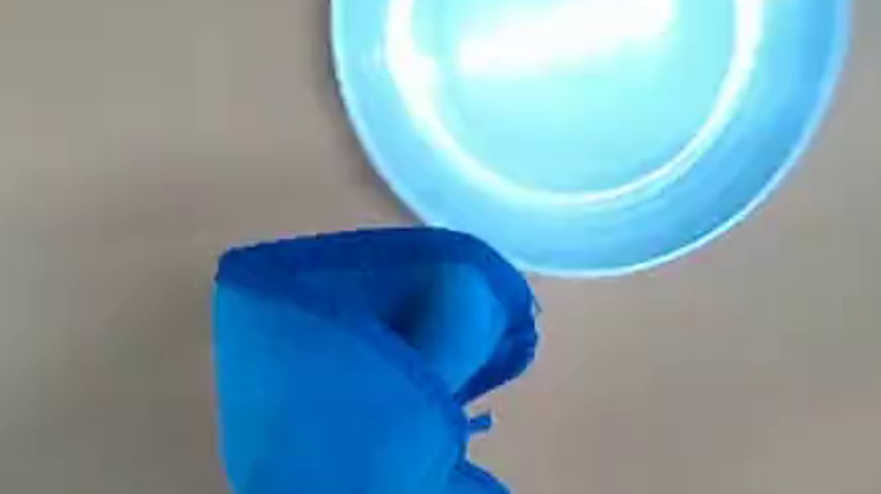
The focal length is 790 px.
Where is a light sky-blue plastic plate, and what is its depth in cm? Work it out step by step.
Location: (588, 3)
Edges: (333, 42), (845, 42)
Apparent size = 845 − 333 = 512 px
Physical size ≈ 19.9 cm
Depth = focal length × physical size ÷ apparent size = 790 × 19.9 ÷ 512 = 30.7 cm
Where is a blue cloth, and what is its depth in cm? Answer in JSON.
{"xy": [318, 355], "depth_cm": 12.7}
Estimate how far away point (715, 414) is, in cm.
35.7
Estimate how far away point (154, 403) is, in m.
0.34
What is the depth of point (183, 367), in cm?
33.5
